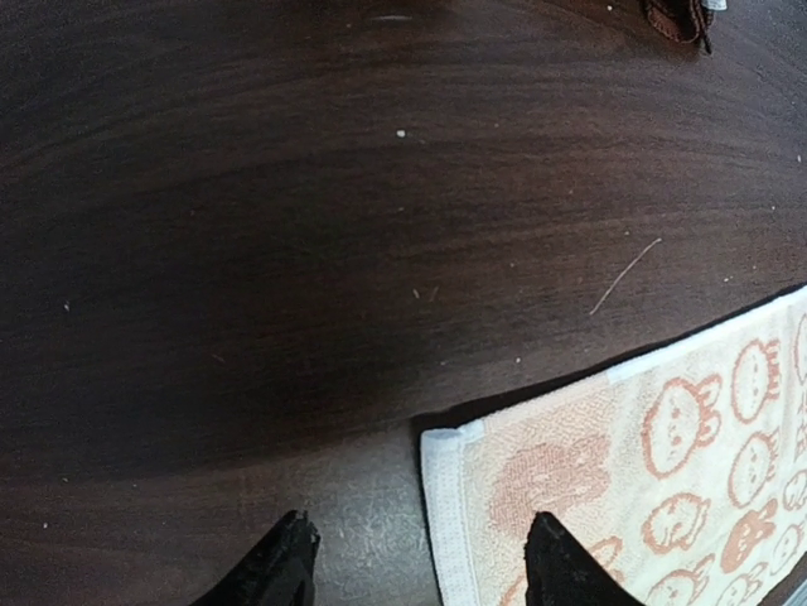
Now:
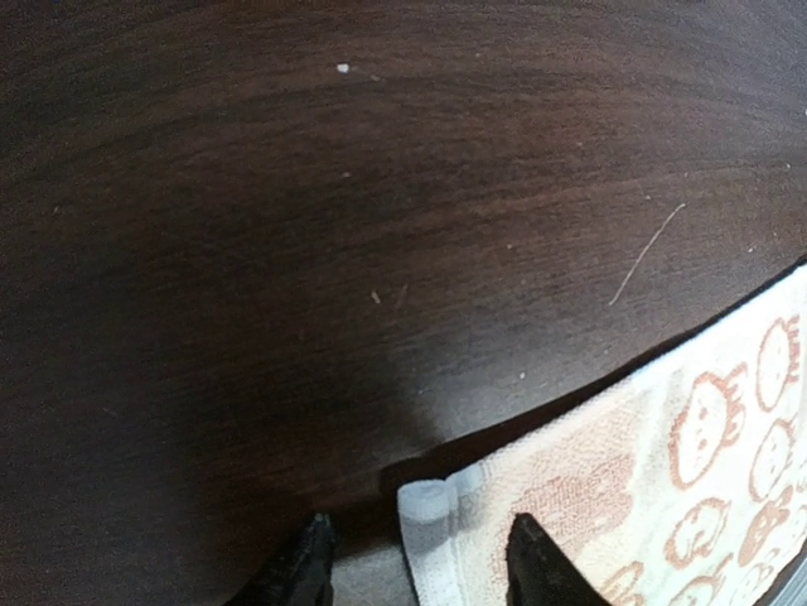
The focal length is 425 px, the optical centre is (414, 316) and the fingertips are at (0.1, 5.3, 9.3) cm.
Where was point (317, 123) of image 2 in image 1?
[382, 171]
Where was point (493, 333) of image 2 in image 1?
[497, 326]
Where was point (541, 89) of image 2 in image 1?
[542, 150]
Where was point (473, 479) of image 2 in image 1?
[477, 431]
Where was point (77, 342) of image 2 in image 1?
[200, 307]
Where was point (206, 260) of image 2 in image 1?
[302, 258]
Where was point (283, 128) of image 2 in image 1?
[359, 173]
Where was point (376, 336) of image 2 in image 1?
[414, 320]
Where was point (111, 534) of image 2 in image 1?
[196, 455]
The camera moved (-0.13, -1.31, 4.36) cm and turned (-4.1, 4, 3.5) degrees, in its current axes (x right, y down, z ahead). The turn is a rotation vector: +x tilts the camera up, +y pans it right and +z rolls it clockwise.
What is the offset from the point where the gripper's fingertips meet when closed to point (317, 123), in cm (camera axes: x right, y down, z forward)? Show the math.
In image 1: (382, 171)
Lens distortion: too large to triangulate
Estimated depth ≈ 8.9 cm
Right of the camera ≈ -2.2 cm
Down from the camera ≈ -4.4 cm
Offset = (right, down, depth) - fingertips = (-2.2, -4.4, 8.9) - (0.1, 5.3, 9.3) = (-2.3, -9.7, -0.4) cm
Would closing now pinch that exact spot? no
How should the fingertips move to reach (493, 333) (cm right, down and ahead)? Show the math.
In image 1: (497, 326)
Lens distortion: small
Without the rotation = (497, 326) rotated by (4.1, -4, -3.5) degrees = (466, 291)
Shift in y = 291 - 333 = -42 px
Pixels from centre = 291 - 316 = -25 px
Depth = (focal length · move down - pixels from centre · move ahead) / shift = (425 · (-1.31) - (-25) · 4.36) / (-42) = (-556.75 - (-109)) / (-42) = -447.75 / (-42) = 10.7 cm
Right of the camera = (x - centre x) · depth / focal length = (493 - 414) · 10.7 / 425 = 2.0 cm
Down from the camera = (y - centre y) · depth / focal length = (333 - 316) · 10.7 / 425 = 0.4 cm
Offset = (right, down, depth) - fingertips = (2.0, 0.4, 10.7) - (0.1, 5.3, 9.3) = (1.9, -4.9, 1.4) cm
Would closing now pinch that exact spot? no
